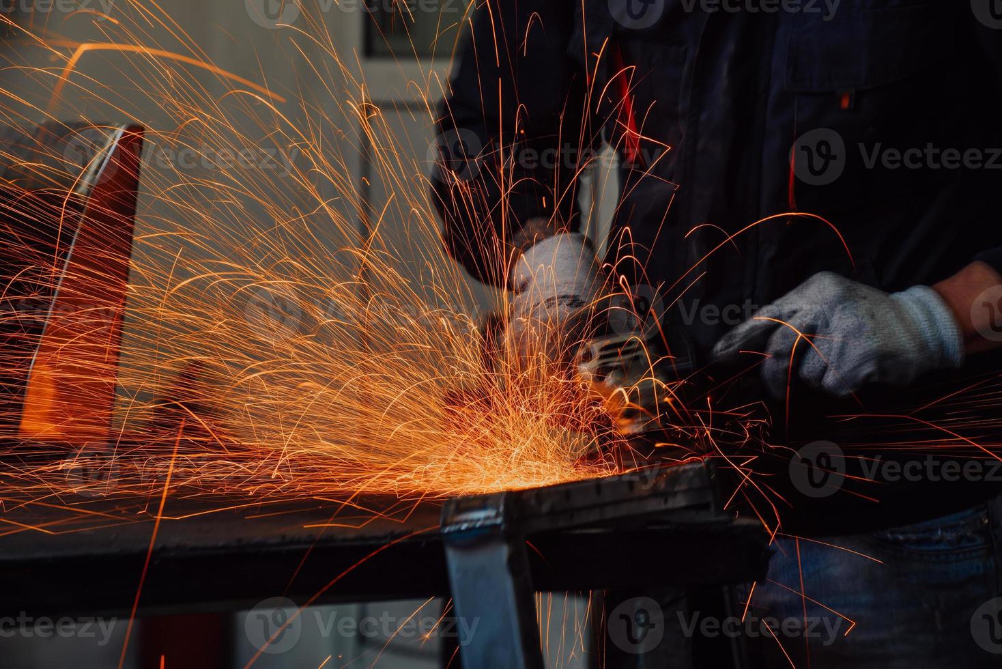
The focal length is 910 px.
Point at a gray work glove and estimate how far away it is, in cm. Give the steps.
Pixel: (850, 336)
Endpoints: (717, 343), (960, 332)
Span in the image = sqrt((960 - 717)^2 + (343 - 332)^2) = 243 px
Real span: about 19.5 cm
Depth = focal length * real span / span in the image = 910 * 19.5 / 243 = 73.0 cm
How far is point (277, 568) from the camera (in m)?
0.537
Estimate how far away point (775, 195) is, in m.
0.822
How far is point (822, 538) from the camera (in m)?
0.801
